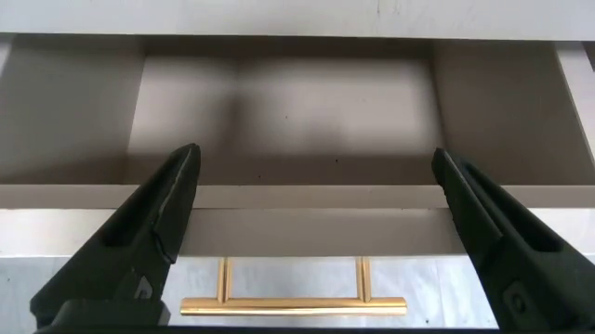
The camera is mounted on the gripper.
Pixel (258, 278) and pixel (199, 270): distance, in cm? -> Best guess: 11.9 cm.
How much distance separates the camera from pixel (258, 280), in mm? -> The camera is 595 mm from pixel (258, 280).
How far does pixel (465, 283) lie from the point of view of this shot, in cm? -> Roughly 61.0 cm from the viewpoint.
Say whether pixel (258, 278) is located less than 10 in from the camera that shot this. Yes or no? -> No
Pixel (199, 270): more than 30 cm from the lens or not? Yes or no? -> Yes
